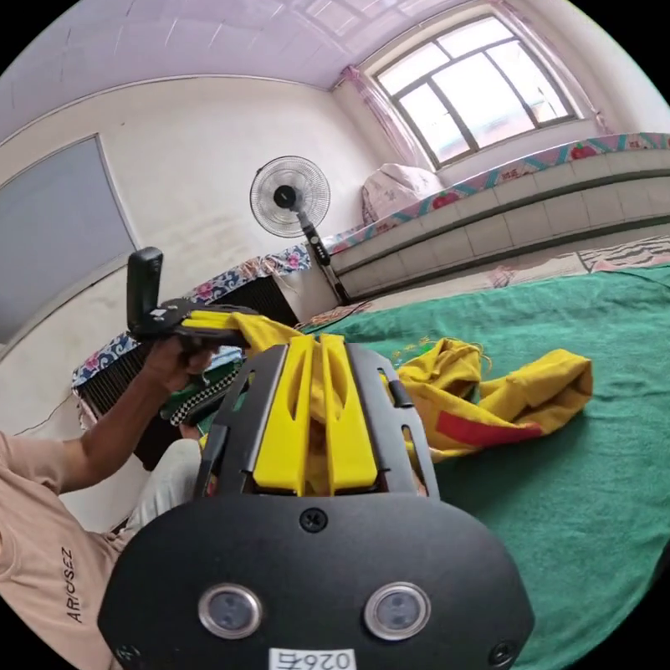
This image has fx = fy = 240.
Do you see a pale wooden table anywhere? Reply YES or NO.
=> NO.
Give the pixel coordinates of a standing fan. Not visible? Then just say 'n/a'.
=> (289, 196)
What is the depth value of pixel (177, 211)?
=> About 1.85m.
